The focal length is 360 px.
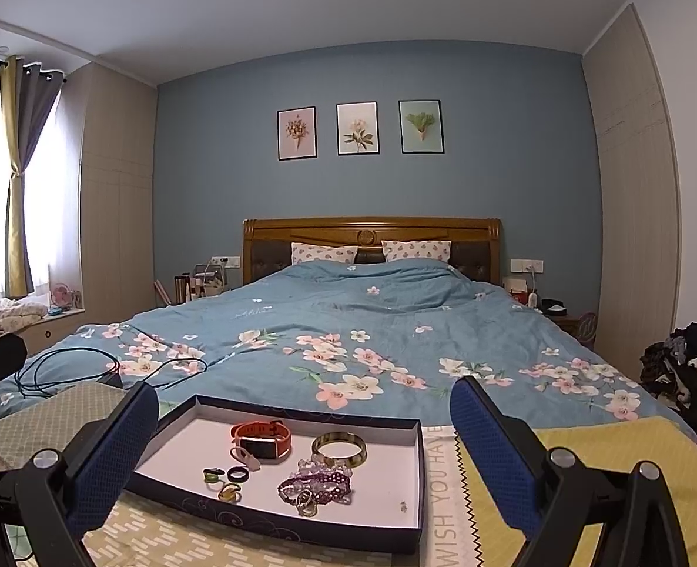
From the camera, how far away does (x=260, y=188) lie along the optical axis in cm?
259.4

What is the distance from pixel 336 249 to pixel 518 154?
145.9 cm

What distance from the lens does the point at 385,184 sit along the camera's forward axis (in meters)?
2.426

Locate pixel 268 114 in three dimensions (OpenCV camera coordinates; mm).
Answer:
(-581, -1295, 2508)

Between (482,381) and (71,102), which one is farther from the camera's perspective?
(71,102)

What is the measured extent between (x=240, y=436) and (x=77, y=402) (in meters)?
0.300

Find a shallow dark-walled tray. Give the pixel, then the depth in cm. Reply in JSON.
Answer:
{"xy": [282, 520], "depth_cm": 23.8}

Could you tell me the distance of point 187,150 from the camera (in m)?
2.668

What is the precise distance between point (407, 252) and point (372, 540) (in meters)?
2.046

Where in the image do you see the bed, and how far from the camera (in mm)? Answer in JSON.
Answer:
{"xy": [359, 323], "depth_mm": 1207}

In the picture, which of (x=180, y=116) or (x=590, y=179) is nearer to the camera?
(x=590, y=179)

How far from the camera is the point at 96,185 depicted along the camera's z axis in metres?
2.110

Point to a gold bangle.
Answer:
[339,449]

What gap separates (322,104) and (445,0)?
3.924ft

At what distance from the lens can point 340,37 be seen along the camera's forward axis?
2.235 metres

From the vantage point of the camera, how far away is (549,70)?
2.073 m

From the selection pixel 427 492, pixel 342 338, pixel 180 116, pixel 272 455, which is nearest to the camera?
pixel 427 492

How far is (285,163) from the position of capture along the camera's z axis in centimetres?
253.5

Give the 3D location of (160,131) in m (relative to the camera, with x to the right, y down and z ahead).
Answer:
(-1.640, -1.372, 2.694)

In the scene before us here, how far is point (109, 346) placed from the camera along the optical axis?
928mm

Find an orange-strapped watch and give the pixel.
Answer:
[262, 437]
